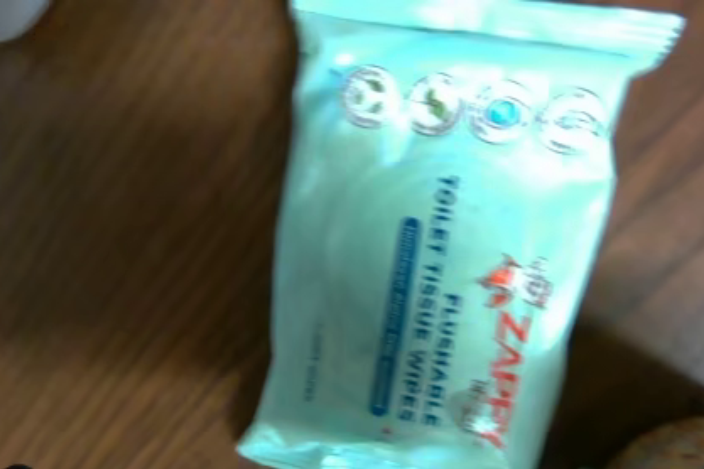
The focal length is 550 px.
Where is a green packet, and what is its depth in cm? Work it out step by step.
Pixel: (463, 91)
Endpoints: (280, 227), (592, 264)
Size in the image = sqrt((592 - 280)^2 + (264 - 227)^2) = 314 px
Physical size ≈ 7.4 cm
Distance = focal length * physical size / size in the image = 550 * 7.4 / 314 = 13.0 cm
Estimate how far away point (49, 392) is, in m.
0.17
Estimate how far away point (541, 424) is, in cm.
13.2
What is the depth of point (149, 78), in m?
0.15
